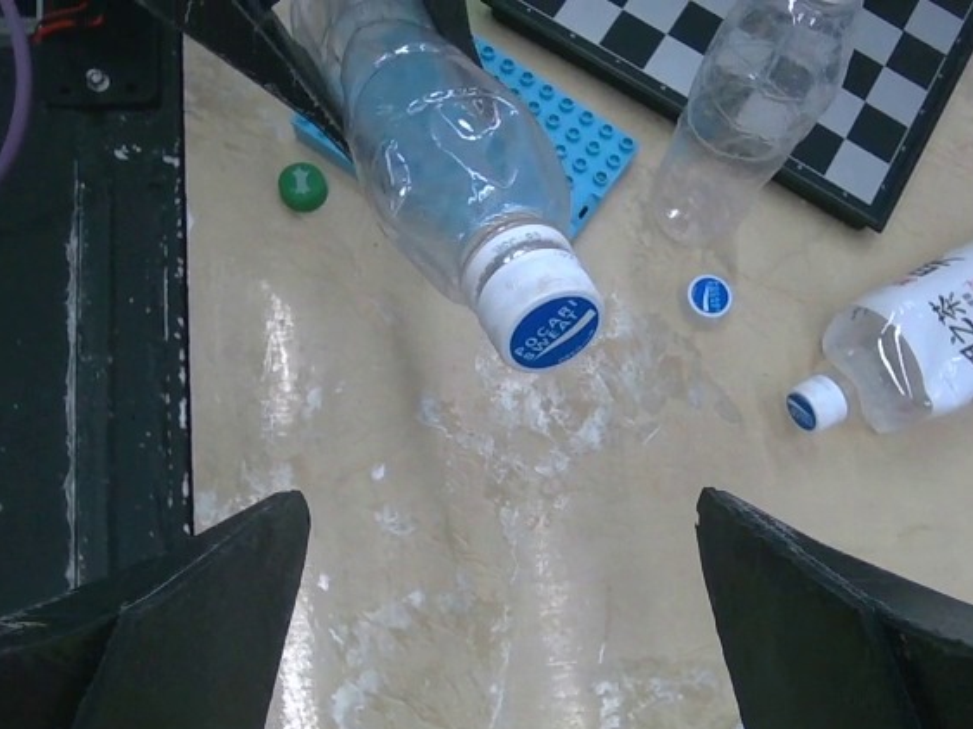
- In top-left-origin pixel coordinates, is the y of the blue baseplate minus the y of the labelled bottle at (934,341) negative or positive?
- Negative.
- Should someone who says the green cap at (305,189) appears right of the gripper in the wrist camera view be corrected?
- Yes.
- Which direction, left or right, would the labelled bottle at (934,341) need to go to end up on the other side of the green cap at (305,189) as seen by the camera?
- Left.
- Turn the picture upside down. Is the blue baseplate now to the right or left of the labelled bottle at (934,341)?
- Right.
